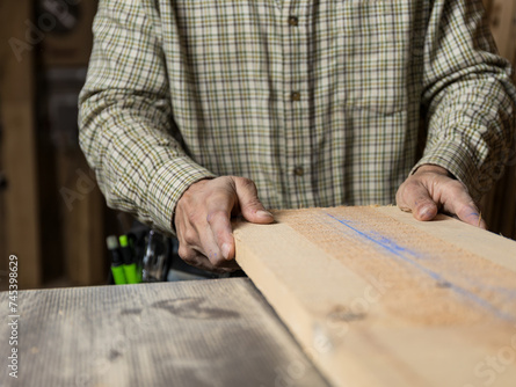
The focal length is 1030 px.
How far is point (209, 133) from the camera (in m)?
1.234
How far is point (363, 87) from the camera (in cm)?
124.4
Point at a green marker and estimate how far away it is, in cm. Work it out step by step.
Location: (116, 261)
Endpoints: (110, 235), (121, 284)
Size in the image = sqrt((121 - 110)^2 + (284 - 235)^2) = 50 px
Real size ≈ 5.8 cm
Distance from the camera = focal length * real size / size in the image = 1030 * 5.8 / 50 = 119.5 cm
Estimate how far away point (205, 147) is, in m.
1.234
